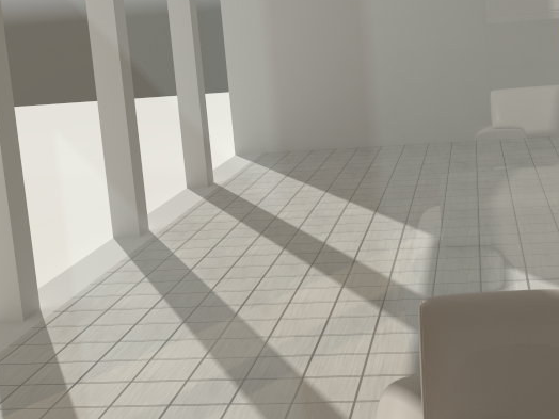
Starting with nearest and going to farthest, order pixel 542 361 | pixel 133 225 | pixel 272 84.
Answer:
pixel 542 361 < pixel 272 84 < pixel 133 225

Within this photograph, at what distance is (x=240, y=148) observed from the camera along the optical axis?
3.01 metres

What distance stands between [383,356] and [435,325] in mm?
953

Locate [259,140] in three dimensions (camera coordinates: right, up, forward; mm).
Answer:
(-62, 220, 2993)

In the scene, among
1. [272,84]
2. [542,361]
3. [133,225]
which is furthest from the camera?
[133,225]

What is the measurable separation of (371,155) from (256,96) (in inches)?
16.0

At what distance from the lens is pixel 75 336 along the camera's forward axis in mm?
3270

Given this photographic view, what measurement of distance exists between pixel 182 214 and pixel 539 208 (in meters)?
1.13

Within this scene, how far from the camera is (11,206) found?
3210 mm

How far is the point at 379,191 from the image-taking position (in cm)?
295

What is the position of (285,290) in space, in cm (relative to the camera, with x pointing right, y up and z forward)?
(2, -26, 309)

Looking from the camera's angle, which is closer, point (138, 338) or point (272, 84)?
point (272, 84)

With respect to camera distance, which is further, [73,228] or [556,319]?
[73,228]

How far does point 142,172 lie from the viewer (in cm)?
309

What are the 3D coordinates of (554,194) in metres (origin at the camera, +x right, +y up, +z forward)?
(0.84, 0.04, 2.85)

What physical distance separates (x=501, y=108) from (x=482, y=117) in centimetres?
6

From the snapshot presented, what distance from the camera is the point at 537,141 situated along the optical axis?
2.82 meters

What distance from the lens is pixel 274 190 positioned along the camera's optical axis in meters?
3.02

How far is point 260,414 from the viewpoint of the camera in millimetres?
3199

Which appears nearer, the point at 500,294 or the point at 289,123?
the point at 500,294

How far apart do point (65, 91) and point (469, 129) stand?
1.30 meters

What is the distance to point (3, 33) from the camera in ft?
10.1

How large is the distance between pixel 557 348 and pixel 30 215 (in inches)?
72.9
